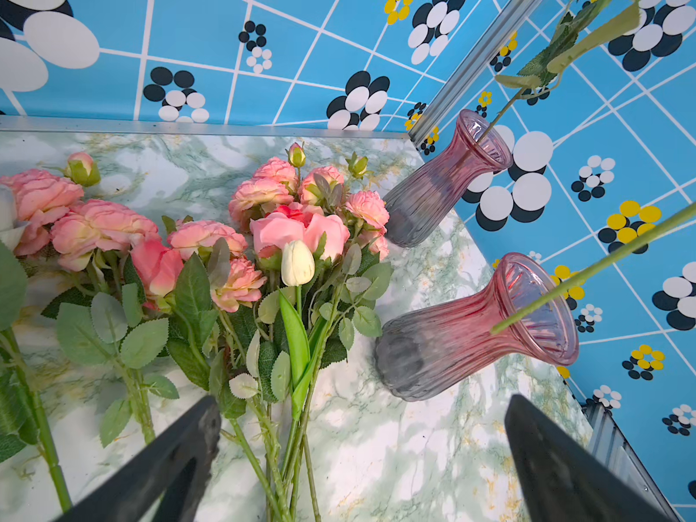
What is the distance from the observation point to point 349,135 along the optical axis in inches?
24.67

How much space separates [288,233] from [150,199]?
177 mm

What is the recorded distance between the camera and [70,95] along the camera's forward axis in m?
0.354

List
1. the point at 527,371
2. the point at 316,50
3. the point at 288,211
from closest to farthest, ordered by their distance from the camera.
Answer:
the point at 288,211
the point at 316,50
the point at 527,371

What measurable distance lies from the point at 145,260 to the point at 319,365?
0.630 feet

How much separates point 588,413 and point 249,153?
0.835 metres

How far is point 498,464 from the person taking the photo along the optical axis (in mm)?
429

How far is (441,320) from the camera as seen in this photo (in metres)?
0.314

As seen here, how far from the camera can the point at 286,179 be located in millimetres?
409

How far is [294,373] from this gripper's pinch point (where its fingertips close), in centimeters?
21.6

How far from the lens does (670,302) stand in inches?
19.87

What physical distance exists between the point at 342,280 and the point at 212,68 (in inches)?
13.38

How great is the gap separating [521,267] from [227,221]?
35.2 cm

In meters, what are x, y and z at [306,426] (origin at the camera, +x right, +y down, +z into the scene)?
(-0.044, 0.168, 0.328)

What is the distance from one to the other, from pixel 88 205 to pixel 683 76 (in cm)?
81.4

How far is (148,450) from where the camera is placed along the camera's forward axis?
0.072 meters

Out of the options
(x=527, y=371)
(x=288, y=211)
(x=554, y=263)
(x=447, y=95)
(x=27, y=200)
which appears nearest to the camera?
(x=27, y=200)

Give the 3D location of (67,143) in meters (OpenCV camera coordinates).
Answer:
(-0.317, -0.125, 0.334)

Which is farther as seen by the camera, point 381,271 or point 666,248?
point 666,248

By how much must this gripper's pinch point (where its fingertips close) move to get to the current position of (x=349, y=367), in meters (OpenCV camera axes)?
(0.000, 0.082, 0.285)

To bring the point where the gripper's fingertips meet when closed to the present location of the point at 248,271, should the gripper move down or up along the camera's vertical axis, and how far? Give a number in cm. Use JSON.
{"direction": "up", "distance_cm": 3.7}

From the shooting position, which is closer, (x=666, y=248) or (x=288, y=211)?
(x=288, y=211)

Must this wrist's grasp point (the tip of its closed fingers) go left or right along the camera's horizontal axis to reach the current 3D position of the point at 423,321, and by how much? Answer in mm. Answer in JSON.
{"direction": "right", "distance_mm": 84}

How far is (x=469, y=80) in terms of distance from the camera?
66.6 cm

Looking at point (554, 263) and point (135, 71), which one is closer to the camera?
point (135, 71)

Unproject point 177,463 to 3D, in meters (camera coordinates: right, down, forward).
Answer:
(-0.044, 0.049, 0.081)

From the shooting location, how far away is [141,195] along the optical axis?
0.350 meters
